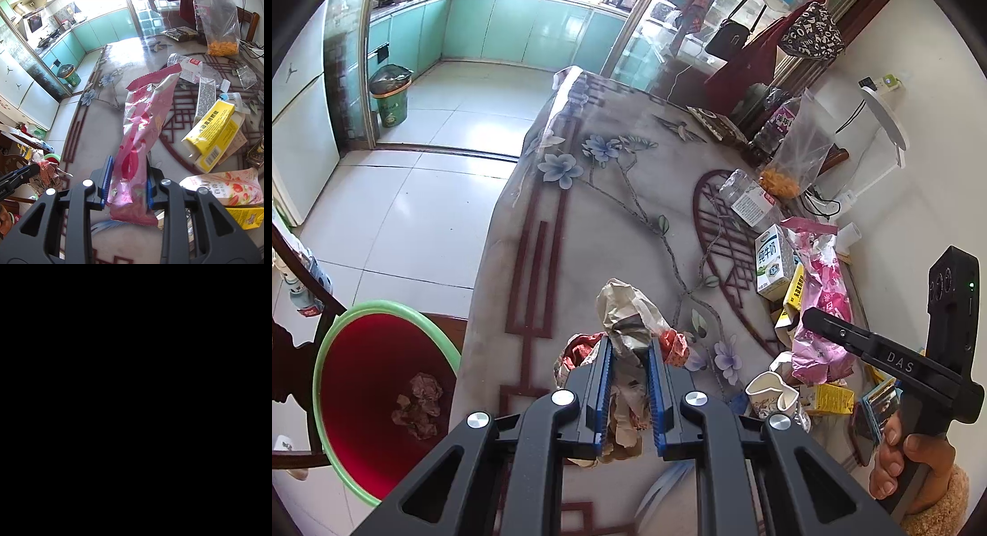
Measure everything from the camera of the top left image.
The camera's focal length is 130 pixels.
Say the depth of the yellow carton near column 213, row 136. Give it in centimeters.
14.6 cm

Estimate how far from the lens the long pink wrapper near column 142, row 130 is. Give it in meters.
0.097 m

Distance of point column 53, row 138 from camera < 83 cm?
no

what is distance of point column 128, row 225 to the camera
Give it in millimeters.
186 mm

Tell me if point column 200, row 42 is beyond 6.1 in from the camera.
yes

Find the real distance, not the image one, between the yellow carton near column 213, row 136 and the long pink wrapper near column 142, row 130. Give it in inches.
4.5 in

